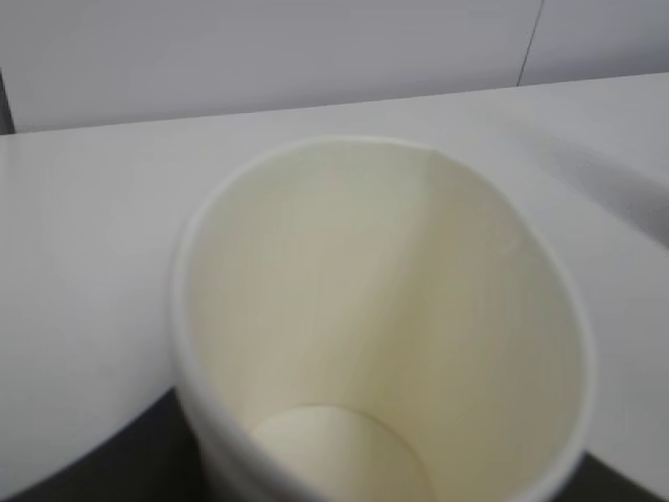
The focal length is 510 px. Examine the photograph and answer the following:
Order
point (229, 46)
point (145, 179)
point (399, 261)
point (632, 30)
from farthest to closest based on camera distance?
point (632, 30)
point (229, 46)
point (145, 179)
point (399, 261)

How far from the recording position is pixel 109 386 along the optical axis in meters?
0.150

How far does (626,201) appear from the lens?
286 millimetres

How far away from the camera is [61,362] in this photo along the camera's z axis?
15.5 centimetres

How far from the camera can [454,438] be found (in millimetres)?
105

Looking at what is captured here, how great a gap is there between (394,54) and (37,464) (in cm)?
33.0

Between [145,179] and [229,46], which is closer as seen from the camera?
[145,179]

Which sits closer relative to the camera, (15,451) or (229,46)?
(15,451)

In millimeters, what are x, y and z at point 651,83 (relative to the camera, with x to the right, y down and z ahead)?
(299, -142, 489)

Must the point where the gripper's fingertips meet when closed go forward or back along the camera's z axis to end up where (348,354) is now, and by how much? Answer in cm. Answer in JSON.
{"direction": "forward", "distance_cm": 3.0}

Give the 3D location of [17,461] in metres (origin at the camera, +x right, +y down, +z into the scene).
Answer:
(-0.079, 0.057, 0.128)

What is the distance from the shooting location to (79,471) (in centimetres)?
7.0

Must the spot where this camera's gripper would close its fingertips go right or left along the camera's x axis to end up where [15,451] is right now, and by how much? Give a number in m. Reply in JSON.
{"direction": "left", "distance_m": 0.083}

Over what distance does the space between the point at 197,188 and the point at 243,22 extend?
0.391 ft

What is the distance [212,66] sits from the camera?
313mm

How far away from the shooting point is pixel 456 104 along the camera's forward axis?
1.270ft

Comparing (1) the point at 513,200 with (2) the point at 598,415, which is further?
(1) the point at 513,200

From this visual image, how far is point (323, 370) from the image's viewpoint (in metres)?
0.152

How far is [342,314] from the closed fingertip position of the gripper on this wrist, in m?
0.024

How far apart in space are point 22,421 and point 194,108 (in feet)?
0.741

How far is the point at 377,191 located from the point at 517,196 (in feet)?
0.586

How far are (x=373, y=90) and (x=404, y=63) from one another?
0.030 m

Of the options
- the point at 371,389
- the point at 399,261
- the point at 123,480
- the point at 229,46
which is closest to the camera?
the point at 123,480

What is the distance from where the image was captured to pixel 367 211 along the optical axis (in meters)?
0.125

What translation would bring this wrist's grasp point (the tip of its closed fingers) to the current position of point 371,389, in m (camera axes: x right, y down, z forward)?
(0.009, 0.015, 0.033)

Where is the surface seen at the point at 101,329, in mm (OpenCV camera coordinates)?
(-75, 31, 167)

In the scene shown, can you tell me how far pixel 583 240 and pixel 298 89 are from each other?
0.669 ft
